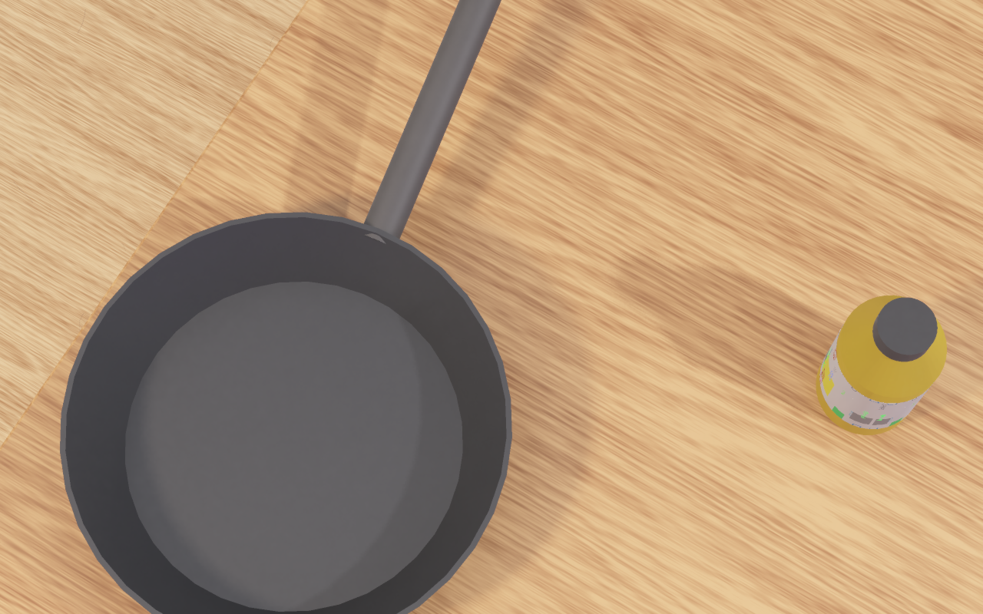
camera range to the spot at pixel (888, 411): 104.3cm.
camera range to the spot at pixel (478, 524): 103.8cm.
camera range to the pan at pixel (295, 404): 109.8cm.
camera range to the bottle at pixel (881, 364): 100.3cm.
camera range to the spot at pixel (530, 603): 106.9cm.
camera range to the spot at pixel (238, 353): 110.6cm.
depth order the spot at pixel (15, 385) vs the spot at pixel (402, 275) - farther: The spot at pixel (15, 385).
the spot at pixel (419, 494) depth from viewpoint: 108.2cm.
